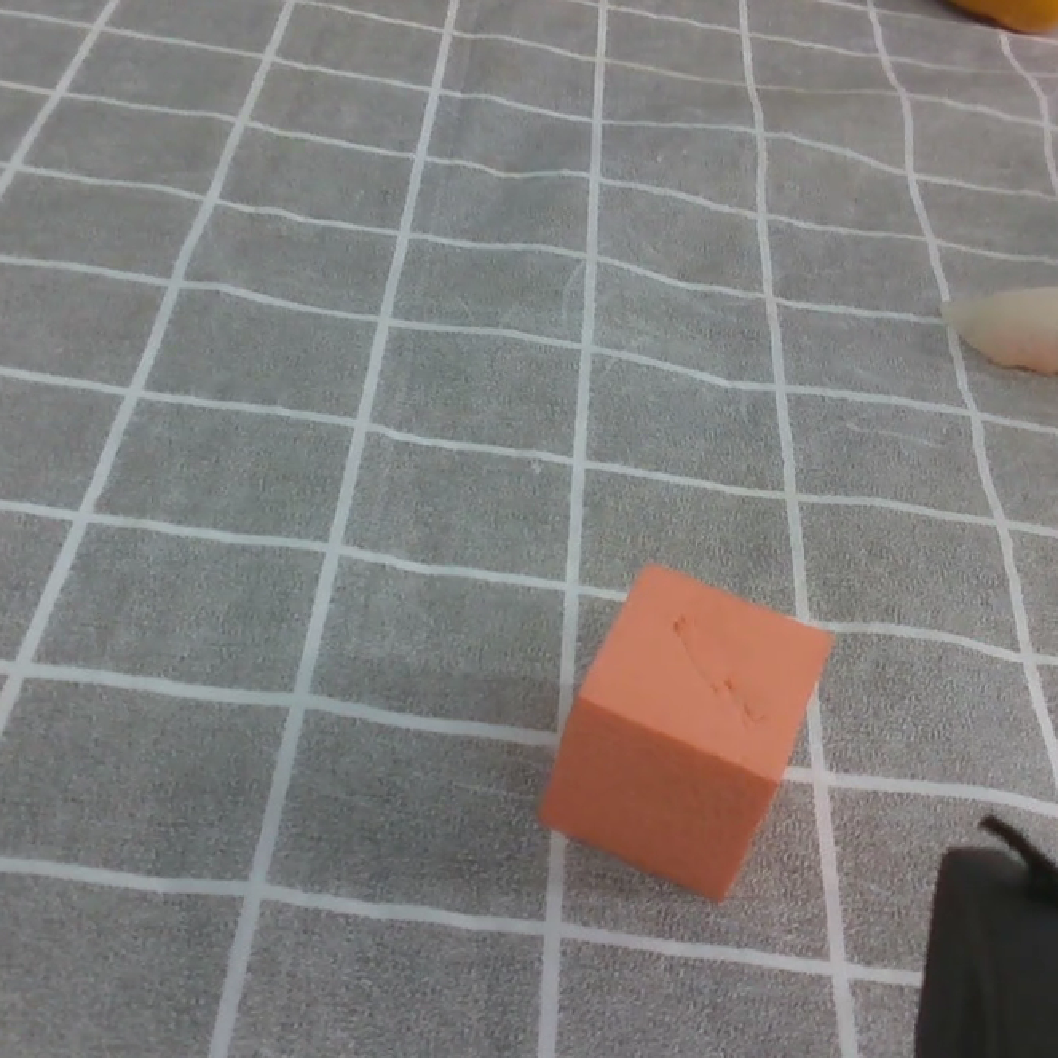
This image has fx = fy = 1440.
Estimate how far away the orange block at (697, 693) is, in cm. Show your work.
Actual size: about 4.8 cm
Opposite edges: (628, 862), (737, 598)
Apparent size = sqrt((737 - 628)^2 + (862 - 598)^2) = 286 px
Depth = focal length * actual size / apparent size = 1440 * 4.8 / 286 = 24.2 cm
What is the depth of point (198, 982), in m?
0.211
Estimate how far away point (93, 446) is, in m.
0.284
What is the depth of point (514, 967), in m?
0.224
